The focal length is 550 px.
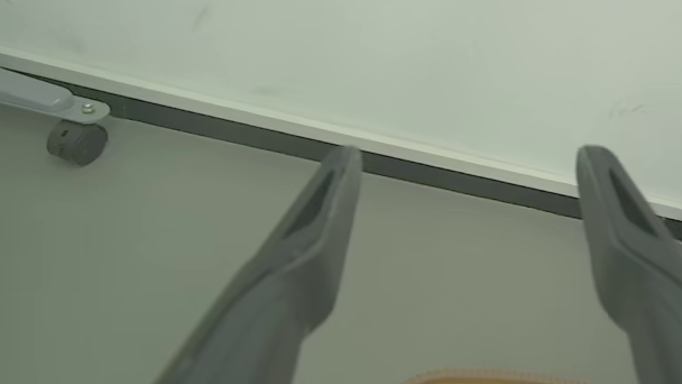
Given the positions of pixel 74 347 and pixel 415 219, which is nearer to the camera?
pixel 74 347

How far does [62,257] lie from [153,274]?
9.3cm

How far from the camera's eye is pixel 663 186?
2.367 feet

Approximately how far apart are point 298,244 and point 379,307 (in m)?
0.583

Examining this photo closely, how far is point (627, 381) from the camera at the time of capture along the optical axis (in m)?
0.613

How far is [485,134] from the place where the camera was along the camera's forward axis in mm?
727

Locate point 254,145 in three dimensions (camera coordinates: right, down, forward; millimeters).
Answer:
(-117, -68, 807)

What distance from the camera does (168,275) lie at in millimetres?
654

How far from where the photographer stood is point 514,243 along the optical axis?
75.3 cm

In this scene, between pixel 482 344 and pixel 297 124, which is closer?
pixel 482 344

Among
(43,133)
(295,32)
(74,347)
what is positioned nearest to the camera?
(74,347)

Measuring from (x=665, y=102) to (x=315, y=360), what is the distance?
537 mm

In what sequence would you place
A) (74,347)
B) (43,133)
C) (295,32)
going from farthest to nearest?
1. (43,133)
2. (295,32)
3. (74,347)

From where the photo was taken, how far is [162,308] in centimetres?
62.8

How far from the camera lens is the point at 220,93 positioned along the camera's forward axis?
0.765 meters

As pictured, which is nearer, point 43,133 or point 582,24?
point 582,24

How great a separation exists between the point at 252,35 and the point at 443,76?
243 mm

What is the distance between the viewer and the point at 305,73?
0.719 meters

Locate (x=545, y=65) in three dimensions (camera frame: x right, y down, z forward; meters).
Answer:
(0.257, -0.160, 0.644)

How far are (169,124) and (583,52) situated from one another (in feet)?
1.852

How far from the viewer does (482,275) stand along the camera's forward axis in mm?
706

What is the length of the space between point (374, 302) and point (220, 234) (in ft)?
0.665

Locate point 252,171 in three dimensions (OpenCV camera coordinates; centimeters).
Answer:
(-11.4, -3.0, 78.3)
